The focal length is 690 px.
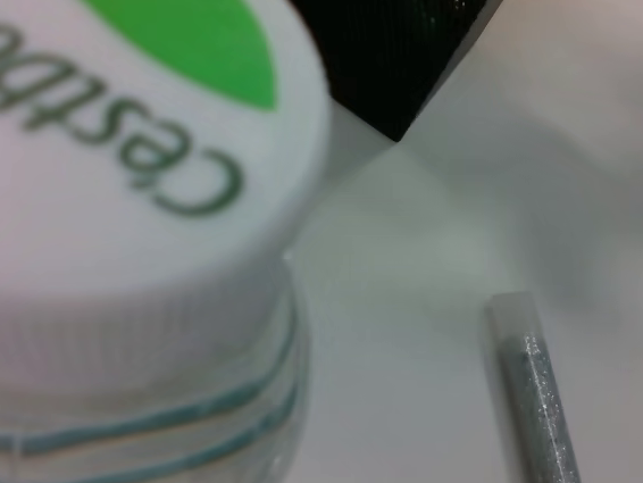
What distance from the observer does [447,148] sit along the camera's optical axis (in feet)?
0.90

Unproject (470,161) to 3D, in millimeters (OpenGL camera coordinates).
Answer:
(59, 31, -273)

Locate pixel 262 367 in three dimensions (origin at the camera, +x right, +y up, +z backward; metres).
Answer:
(-0.018, -0.039, -0.214)

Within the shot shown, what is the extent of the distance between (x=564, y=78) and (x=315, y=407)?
19.3 cm

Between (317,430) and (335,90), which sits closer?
(317,430)

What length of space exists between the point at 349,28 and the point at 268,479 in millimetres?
150

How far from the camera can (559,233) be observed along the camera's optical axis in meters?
0.27

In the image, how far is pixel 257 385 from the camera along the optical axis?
211 millimetres

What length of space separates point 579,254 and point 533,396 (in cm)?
6.7

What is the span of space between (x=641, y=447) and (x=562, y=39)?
0.612 ft

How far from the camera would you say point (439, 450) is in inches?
8.59

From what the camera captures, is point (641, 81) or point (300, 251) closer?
point (300, 251)

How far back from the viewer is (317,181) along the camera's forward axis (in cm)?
24.4

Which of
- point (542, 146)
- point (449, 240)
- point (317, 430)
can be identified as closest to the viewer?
point (317, 430)

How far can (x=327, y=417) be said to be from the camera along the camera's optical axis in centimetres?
21.4

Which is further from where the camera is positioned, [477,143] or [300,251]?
[477,143]

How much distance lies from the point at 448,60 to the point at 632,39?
0.511 ft

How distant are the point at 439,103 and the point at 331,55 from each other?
55mm

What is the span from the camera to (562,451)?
0.22 meters

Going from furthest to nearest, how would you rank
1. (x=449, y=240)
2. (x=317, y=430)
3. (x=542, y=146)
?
(x=542, y=146) → (x=449, y=240) → (x=317, y=430)

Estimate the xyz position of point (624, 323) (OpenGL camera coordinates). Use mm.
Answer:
(112, -30, -257)

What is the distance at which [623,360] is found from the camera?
249mm

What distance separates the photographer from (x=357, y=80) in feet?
0.84
